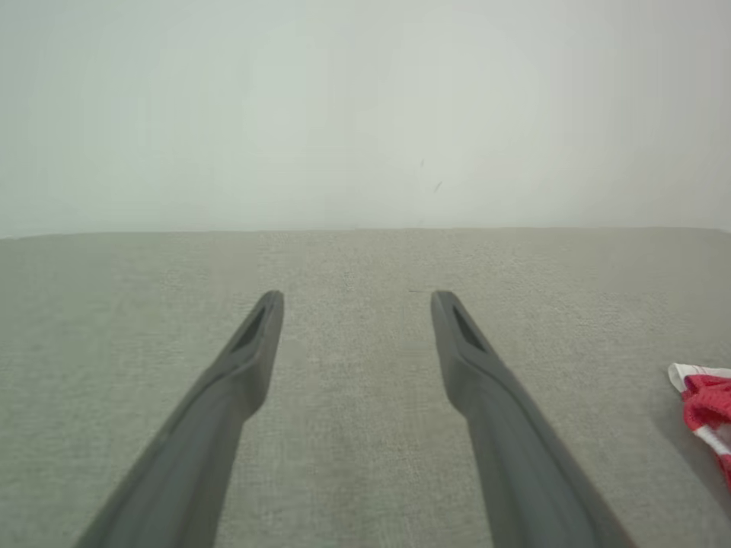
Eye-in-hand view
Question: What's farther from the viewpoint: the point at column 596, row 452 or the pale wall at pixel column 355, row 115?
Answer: The pale wall at pixel column 355, row 115

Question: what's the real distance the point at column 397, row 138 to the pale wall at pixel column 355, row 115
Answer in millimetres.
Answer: 63 millimetres

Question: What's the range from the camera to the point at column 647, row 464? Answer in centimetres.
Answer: 19 centimetres

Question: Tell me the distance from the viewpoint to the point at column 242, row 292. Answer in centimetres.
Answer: 28 centimetres

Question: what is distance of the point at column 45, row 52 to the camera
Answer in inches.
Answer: 14 inches

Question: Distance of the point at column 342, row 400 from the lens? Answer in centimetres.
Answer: 20 centimetres

